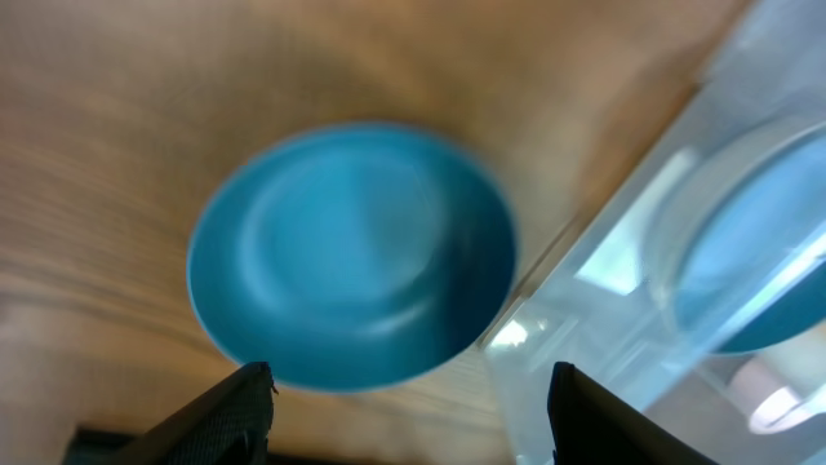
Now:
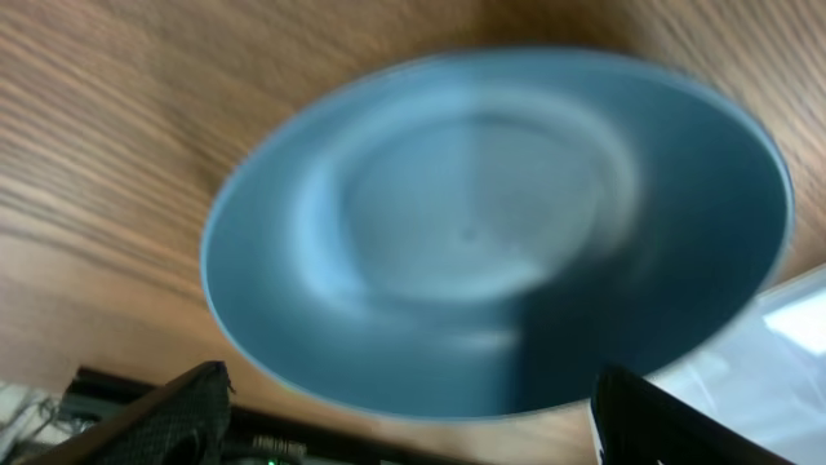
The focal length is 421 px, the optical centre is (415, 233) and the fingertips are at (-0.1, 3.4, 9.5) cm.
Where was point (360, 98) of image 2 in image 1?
[264, 165]
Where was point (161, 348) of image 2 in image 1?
[154, 390]
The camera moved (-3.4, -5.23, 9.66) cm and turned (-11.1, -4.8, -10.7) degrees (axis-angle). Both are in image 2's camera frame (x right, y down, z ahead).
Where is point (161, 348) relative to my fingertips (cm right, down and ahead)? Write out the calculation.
Match in image 1: (154, 390)
Lens distortion: small
With the camera's turn undone = (154, 390) rotated by (11.1, 4.8, 10.7) degrees = (194, 255)
Shift in y = 255 - 348 = -93 px
Pixels from centre = 255 - 233 = 22 px
Depth = (focal length × move down - pixels from centre × move ahead) / shift = (421 × (-5.23) - 22 × 9.66) / (-93) = (-2201.83 - 212.52) / (-93) = -2414.35 / (-93) = 26.0 cm
Right of the camera ≈ -15.9 cm
Down from the camera ≈ 7.1 cm
From the fingertips = (right, down, depth) - fingertips = (-15.9, 7.1, 26.0) - (-0.1, 3.4, 9.5) = (-15.8, 3.7, 16.5) cm
Between the fingers? no
